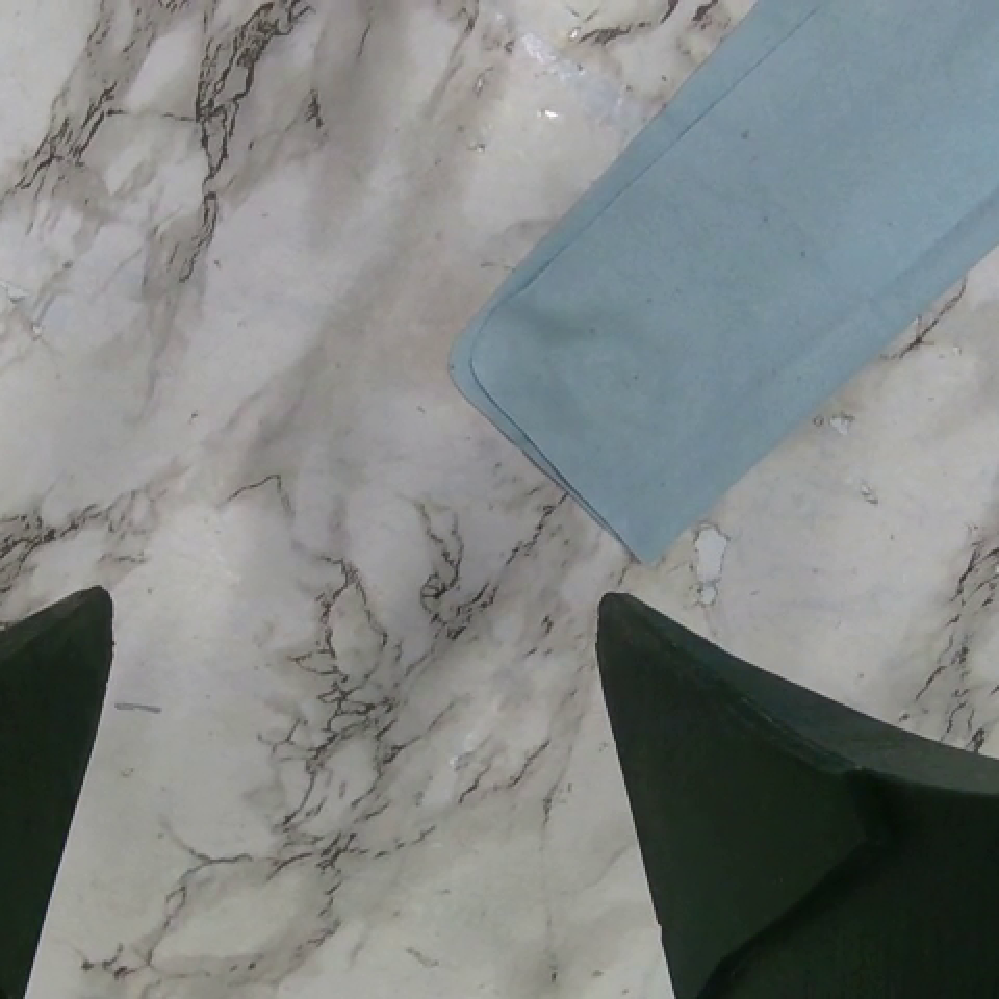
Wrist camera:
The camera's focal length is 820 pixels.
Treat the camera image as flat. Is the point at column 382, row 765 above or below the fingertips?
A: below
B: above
A

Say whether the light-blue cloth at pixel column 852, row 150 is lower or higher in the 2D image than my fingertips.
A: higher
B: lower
A

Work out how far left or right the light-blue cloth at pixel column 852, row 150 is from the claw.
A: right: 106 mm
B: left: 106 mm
A

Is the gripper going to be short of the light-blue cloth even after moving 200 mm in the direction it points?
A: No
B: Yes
A

